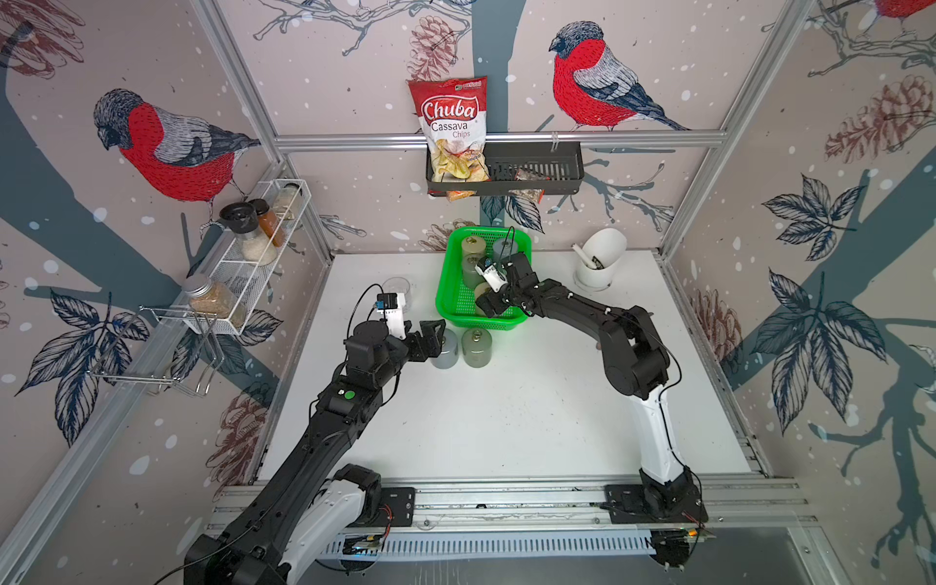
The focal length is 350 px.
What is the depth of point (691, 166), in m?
1.06
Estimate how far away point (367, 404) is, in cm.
54.9
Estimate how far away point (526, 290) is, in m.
0.78
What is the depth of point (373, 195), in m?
1.11
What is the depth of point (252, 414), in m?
0.87
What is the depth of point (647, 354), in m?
0.59
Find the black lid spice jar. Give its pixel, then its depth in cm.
(241, 218), 69.1 cm
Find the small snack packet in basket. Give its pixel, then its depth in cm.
(521, 173), 93.3 cm
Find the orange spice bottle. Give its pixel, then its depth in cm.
(268, 223), 76.4 cm
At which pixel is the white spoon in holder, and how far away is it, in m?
(575, 246), 1.038 m
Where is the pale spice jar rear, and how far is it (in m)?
(285, 201), 0.864 m
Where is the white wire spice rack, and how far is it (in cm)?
(246, 248), 74.6 cm
